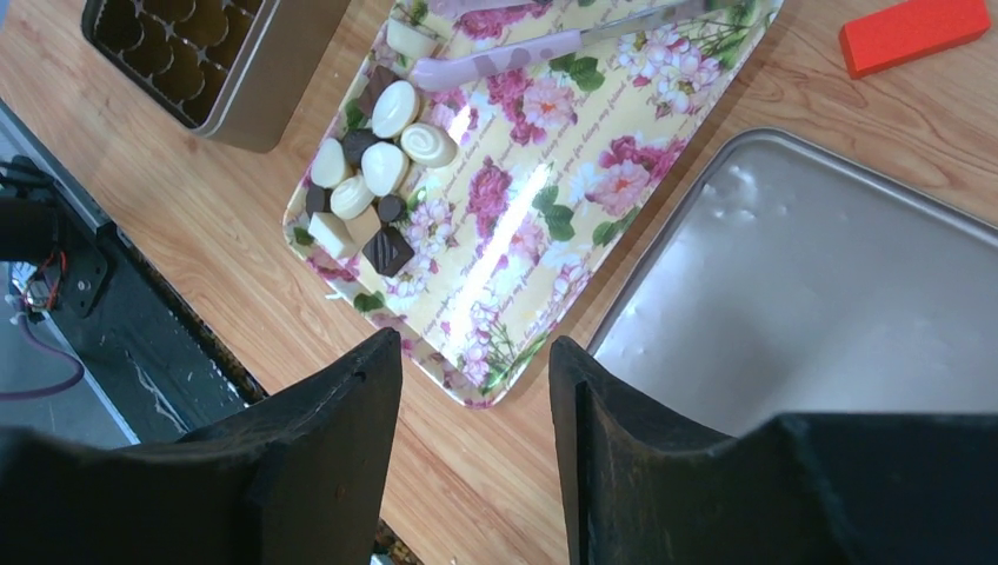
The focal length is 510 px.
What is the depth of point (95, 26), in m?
0.40
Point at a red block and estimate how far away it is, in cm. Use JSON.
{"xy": [912, 30], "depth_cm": 23.0}
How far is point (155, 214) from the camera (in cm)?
45.6
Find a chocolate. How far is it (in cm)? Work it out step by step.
Position in the image: (390, 252)
Endpoints: (373, 266), (403, 236)
Apparent size = sqrt((403 - 373)^2 + (266 - 236)^2) = 42 px
Actual size: about 2.8 cm
Depth = focal length * actual size / apparent size = 510 * 2.8 / 42 = 34.0 cm
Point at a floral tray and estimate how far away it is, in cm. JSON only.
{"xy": [573, 128], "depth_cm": 29.9}
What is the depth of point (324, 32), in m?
0.37
